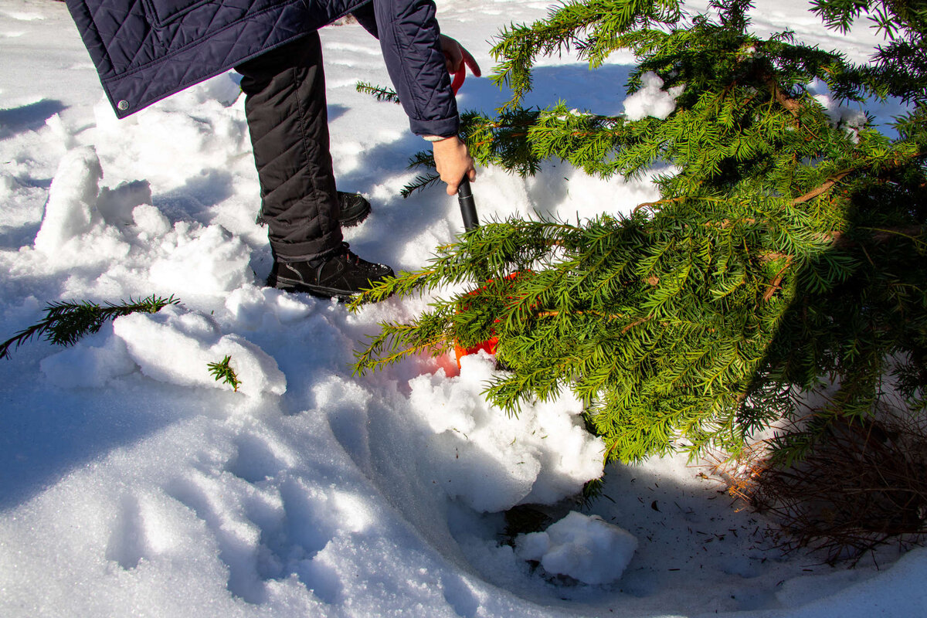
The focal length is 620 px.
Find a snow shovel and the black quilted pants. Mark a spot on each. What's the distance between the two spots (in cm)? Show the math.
Snow shovel: at (469, 226), depth ≈ 129.8 cm
Black quilted pants: at (293, 147), depth ≈ 128.0 cm
Gap across the image ≈ 39.5 cm
Depth gap = 129.8 - 128.0 = 1.8 cm
Total distance = √(gap across the image² + depth gap²) = √(39.5² + 1.8²) = 39.5 cm
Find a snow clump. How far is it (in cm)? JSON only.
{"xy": [501, 441], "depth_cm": 128.2}
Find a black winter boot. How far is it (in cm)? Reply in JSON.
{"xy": [328, 274], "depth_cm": 141.2}
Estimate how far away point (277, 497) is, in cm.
95.7
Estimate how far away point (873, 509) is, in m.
1.134
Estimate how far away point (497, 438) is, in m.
1.283
